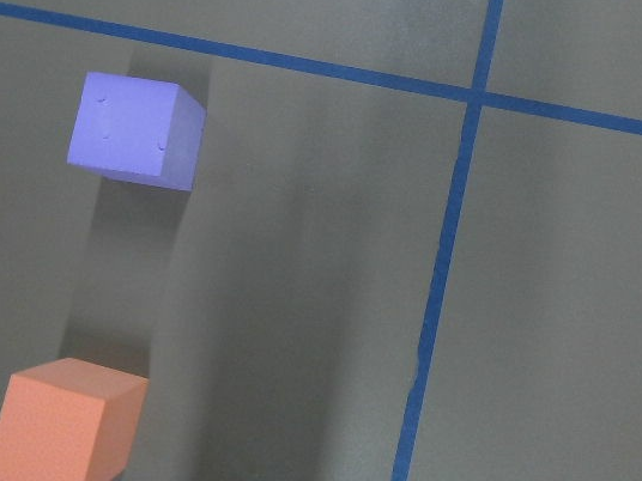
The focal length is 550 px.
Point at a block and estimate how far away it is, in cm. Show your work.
Position in the image: (68, 415)
Endpoints: (1, 411), (130, 445)
Apparent size = sqrt((130 - 1)^2 + (445 - 411)^2) = 133 px
Physical size: about 8.4 cm
Depth = focal length * physical size / apparent size = 550 * 8.4 / 133 = 34.7 cm
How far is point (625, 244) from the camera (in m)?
0.37
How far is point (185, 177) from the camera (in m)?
0.38
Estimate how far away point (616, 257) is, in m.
0.36
